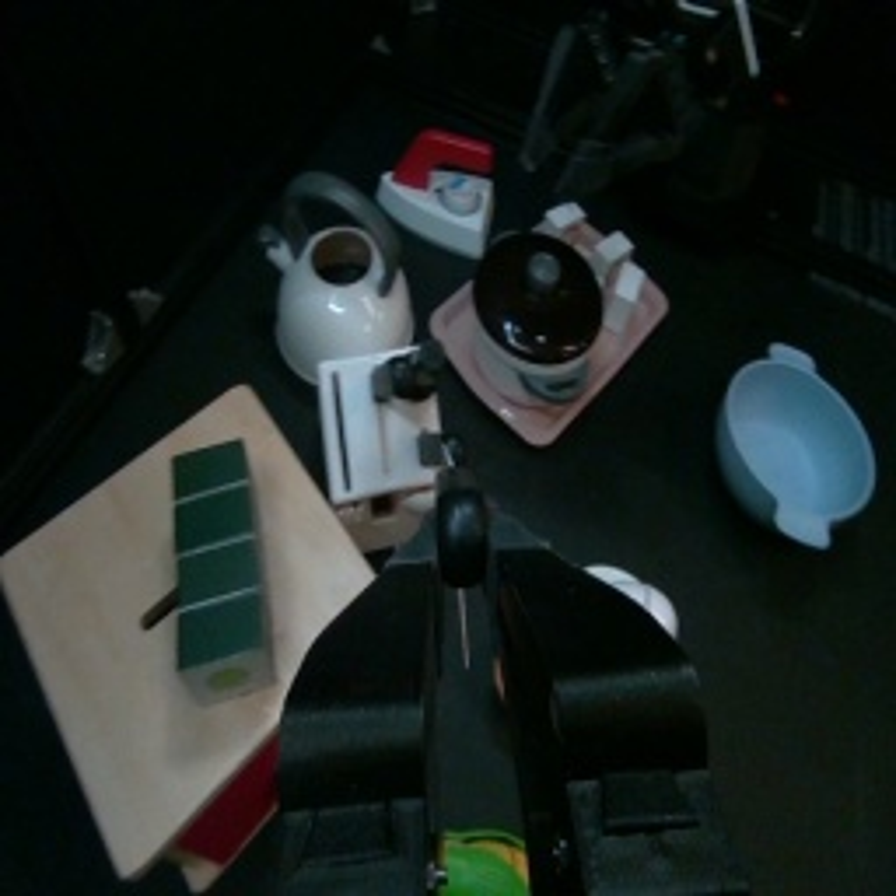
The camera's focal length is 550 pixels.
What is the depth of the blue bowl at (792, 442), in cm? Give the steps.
True size ≈ 12.9 cm
Opposite edges: (735, 499), (850, 402)
Apparent size = √((850 − 735)² + (499 − 402)²) = 150 px
Depth = focal length × true size / apparent size = 550 × 12.9 / 150 = 47.3 cm
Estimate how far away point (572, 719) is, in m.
0.07
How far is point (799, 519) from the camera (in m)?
0.41
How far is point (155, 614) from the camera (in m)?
0.28
